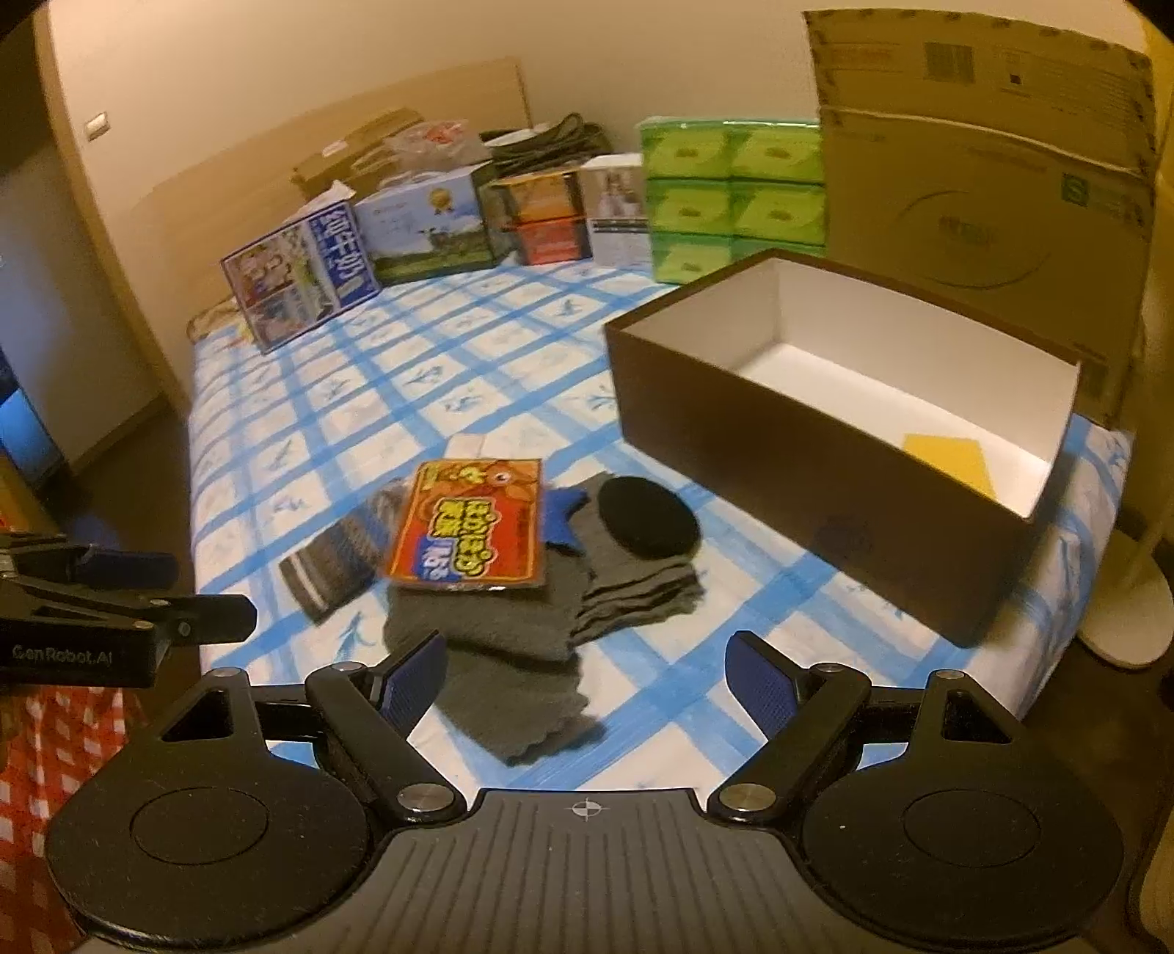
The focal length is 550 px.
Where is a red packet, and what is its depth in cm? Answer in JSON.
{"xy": [470, 518], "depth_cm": 39.6}
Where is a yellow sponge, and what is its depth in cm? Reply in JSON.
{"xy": [960, 459], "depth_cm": 35.8}
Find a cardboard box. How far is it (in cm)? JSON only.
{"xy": [808, 409], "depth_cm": 30.2}
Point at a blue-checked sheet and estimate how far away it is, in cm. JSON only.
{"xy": [295, 432], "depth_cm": 64.8}
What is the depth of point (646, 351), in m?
0.398
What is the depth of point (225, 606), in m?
0.181
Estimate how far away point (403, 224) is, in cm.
94.3
